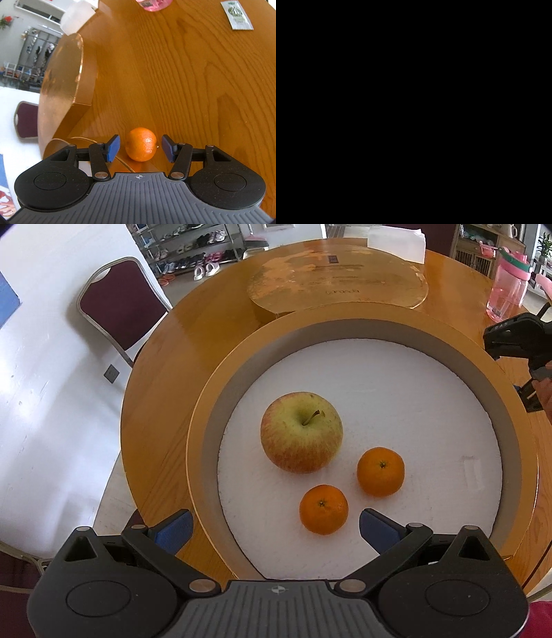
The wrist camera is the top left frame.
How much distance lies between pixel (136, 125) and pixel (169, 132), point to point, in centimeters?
~5.0 centimeters

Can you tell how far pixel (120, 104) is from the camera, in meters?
~0.203 meters

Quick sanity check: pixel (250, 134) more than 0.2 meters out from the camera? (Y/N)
N

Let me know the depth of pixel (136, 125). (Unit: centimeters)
~18.2 centimeters

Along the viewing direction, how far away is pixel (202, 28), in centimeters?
~14.1 centimeters

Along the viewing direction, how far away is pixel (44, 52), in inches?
~88.4 inches

